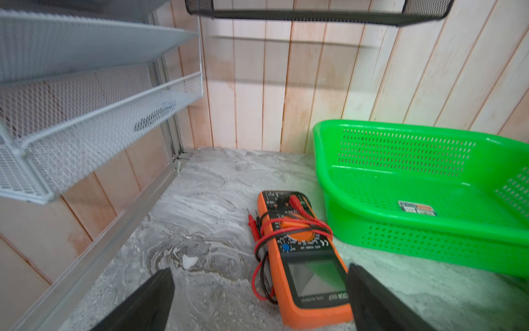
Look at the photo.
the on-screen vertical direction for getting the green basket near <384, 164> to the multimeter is down
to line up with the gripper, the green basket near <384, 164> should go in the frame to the left.
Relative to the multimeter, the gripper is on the left.
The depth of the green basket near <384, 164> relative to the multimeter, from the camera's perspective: farther.
